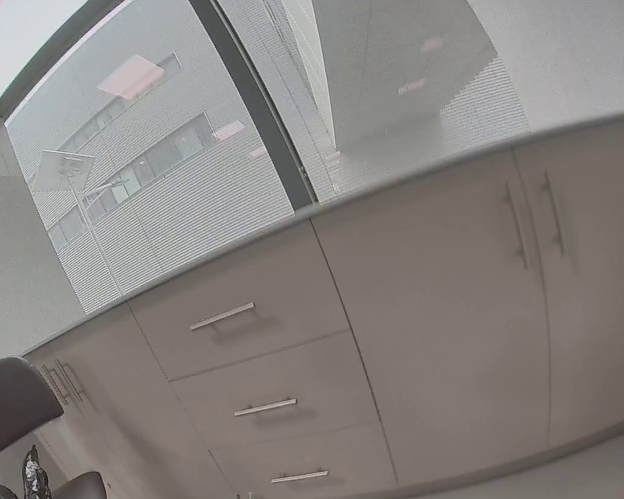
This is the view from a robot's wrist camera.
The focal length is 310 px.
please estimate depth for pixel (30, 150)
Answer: 113.3 cm.
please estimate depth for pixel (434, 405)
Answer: 58.6 cm.
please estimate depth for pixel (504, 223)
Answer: 52.9 cm.
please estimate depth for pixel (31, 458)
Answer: 38.6 cm.
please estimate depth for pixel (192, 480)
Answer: 68.9 cm.
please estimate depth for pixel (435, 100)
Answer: 96.0 cm.
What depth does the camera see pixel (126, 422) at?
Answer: 68.1 cm.
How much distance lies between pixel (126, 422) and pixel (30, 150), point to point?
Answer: 136.9 cm.
